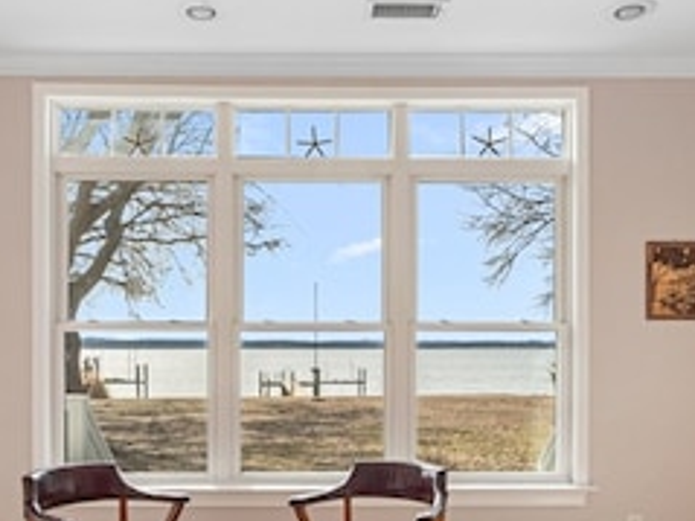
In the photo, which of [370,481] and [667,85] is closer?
[370,481]

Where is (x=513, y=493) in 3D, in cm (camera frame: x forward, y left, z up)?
(426, -83, -117)

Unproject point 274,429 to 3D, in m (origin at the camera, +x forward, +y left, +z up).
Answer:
(4.42, 0.38, -0.88)

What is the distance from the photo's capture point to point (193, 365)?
14.6ft

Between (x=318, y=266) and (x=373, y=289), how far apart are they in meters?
0.31

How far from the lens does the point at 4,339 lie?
14.1ft

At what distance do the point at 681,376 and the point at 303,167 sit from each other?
218cm

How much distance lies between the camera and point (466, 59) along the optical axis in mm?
4472

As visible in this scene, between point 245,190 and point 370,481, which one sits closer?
point 370,481

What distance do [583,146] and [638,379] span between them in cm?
120

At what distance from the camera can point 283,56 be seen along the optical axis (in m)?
4.42

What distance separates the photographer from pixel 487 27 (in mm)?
4108

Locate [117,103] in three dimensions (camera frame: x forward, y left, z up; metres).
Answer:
(4.55, 1.17, 0.77)

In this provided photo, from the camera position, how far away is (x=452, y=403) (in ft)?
14.7

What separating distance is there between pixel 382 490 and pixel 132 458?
5.10 ft

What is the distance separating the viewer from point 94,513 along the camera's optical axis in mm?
4190

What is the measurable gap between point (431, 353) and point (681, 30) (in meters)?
1.89

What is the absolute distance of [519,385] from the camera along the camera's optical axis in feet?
14.7

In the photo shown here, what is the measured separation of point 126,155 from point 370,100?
1.27 meters

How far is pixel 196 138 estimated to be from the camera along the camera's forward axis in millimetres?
4558
